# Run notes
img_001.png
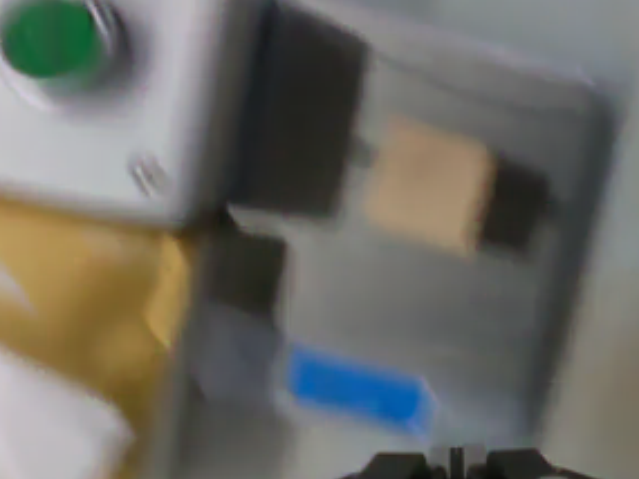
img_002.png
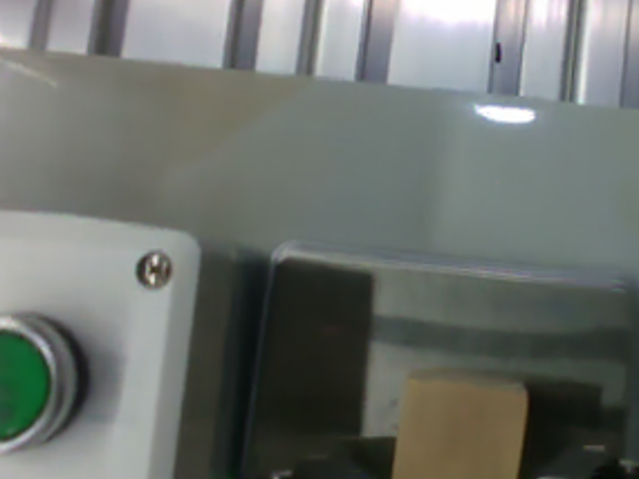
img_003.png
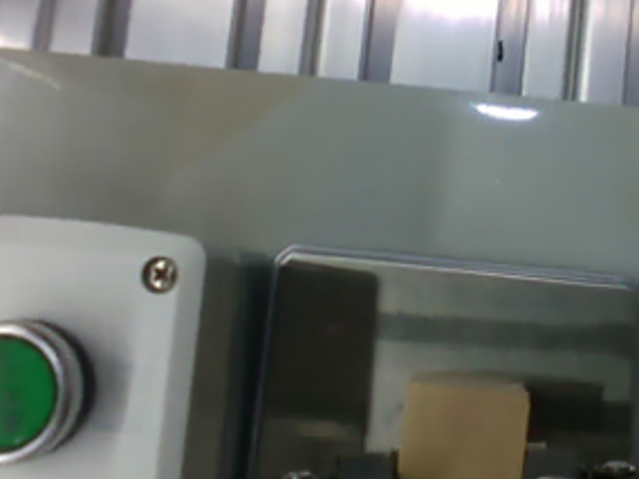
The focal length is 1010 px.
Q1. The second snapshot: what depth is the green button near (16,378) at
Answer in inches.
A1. 8.6

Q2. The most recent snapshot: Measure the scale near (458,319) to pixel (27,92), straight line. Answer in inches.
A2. 5.7

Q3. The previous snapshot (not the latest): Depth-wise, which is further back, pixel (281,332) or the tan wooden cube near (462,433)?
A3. pixel (281,332)

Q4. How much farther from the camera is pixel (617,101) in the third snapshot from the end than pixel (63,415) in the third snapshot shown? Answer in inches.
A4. 3.8

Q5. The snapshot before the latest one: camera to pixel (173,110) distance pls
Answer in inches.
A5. 12.1

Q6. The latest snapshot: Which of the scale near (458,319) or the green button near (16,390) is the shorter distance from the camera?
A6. green button

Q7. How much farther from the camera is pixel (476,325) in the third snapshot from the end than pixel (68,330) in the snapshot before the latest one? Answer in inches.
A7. 3.5

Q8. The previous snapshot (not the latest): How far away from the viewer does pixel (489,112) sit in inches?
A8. 11.5

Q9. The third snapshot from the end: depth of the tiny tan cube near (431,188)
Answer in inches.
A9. 11.0

